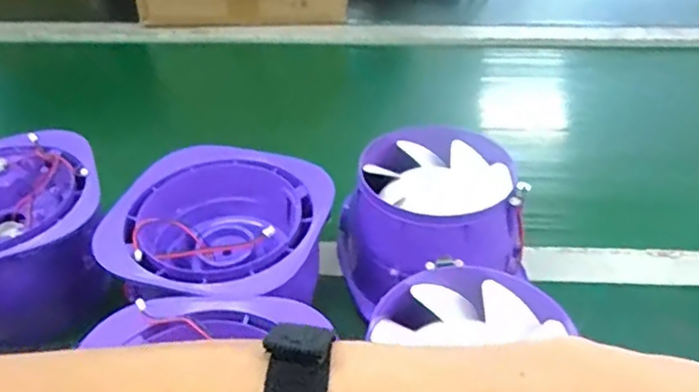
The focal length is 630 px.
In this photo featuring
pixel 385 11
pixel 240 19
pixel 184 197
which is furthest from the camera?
pixel 385 11

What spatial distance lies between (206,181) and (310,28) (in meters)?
0.46

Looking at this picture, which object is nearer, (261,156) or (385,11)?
(261,156)

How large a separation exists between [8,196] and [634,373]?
0.42 meters

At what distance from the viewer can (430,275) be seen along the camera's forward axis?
0.37m

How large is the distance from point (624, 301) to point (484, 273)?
0.18 meters

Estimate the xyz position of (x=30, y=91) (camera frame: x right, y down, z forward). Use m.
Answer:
(-0.580, -0.191, 1.140)

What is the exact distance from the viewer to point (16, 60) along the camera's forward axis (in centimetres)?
103.1

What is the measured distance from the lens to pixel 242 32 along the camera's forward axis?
33.67 inches

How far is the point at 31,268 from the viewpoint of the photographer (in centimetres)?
42.1

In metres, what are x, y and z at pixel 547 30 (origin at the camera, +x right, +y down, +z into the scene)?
(0.267, -0.224, 0.848)

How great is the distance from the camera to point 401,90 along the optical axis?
0.91 metres

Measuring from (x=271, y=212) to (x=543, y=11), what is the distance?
69.4 cm

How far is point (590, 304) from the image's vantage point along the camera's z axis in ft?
1.61

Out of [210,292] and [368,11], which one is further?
[368,11]

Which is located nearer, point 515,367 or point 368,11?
point 515,367

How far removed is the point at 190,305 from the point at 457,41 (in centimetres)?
61.5

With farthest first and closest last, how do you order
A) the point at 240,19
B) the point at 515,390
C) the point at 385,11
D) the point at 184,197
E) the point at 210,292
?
the point at 385,11 → the point at 240,19 → the point at 184,197 → the point at 210,292 → the point at 515,390

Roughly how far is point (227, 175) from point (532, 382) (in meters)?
0.30

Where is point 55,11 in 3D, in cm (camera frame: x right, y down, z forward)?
(-48.2, -30.3, 102.6)

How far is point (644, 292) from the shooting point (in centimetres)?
49.1

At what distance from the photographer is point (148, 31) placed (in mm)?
866

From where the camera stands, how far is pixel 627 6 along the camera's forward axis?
1020 millimetres
